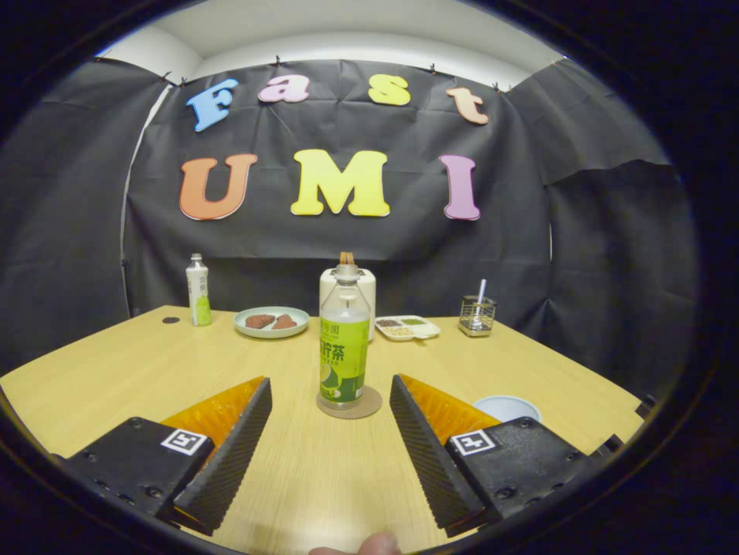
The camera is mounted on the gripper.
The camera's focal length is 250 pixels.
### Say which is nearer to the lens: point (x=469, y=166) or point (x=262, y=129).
Between point (x=469, y=166) and point (x=262, y=129), the one closer to the camera is point (x=262, y=129).

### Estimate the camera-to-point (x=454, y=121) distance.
The distance from the camera to point (x=454, y=121) is 802 mm.

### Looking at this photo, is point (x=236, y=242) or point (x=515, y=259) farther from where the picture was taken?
Out of point (x=236, y=242) and point (x=515, y=259), the one further from the camera is point (x=515, y=259).

